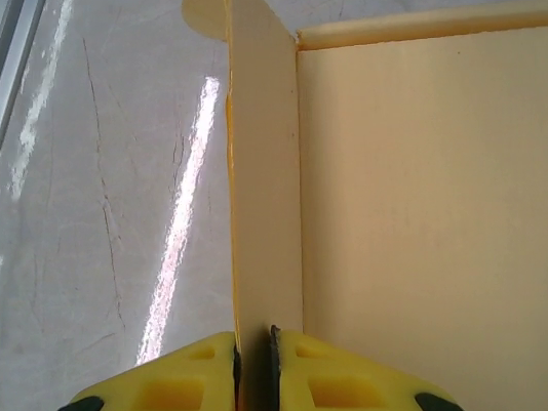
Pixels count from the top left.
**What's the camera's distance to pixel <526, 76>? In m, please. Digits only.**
0.140

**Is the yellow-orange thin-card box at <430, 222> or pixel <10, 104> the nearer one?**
yellow-orange thin-card box at <430, 222>

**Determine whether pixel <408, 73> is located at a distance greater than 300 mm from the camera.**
no

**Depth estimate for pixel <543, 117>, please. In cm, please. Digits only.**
13.8

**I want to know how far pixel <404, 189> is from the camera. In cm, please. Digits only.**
14.5

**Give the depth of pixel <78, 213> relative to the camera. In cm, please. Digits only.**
17.5

